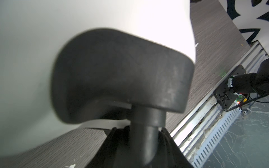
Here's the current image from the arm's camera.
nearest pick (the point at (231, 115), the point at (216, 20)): The point at (231, 115)
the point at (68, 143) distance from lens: 21.2 cm
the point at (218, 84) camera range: 35.3 cm
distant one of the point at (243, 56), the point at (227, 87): The point at (243, 56)
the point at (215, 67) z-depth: 36.4 cm
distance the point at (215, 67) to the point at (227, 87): 7.9 cm
